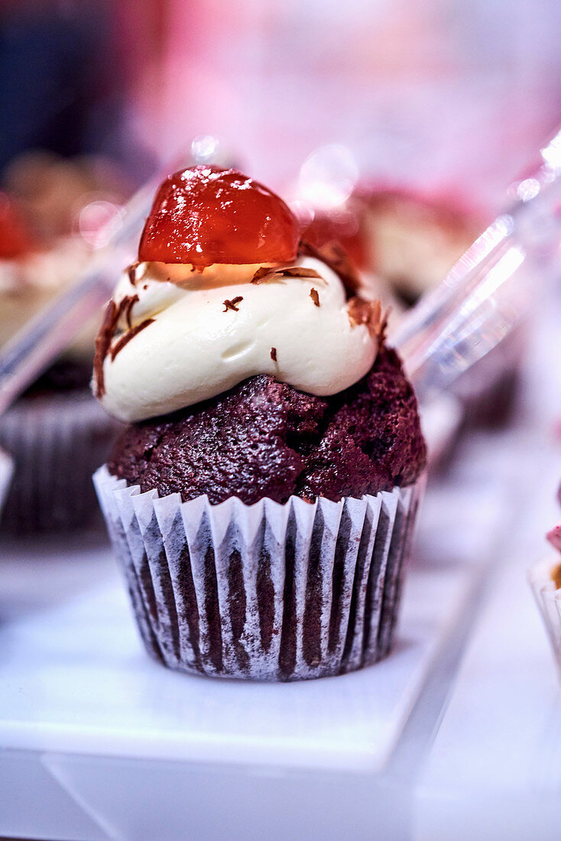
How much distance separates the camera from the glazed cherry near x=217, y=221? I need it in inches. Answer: ~8.8 inches
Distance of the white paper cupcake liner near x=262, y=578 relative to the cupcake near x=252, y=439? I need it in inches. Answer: ~0.9 inches
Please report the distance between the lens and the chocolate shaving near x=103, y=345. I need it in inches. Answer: ~9.3 inches
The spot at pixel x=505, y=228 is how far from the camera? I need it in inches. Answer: ~11.5 inches
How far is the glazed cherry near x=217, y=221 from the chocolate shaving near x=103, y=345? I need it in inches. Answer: ~1.2 inches
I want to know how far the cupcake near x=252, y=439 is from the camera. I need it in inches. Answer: ~8.8 inches
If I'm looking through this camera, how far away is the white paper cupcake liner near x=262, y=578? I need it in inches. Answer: ~9.0 inches
